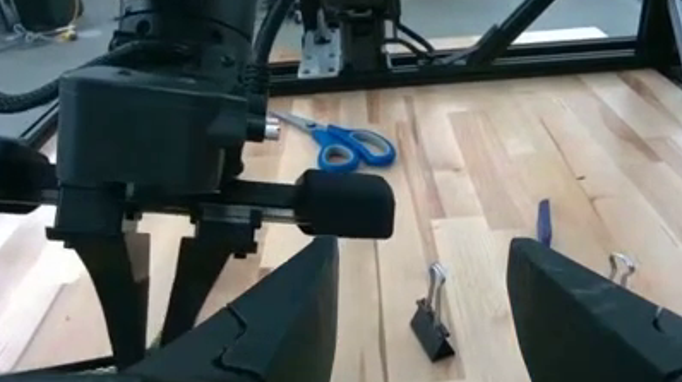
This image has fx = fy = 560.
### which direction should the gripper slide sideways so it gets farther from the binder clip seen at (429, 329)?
left

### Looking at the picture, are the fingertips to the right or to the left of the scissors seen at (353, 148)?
right

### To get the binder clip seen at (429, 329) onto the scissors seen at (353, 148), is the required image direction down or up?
up

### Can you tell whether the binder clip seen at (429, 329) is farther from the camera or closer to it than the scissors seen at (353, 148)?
closer

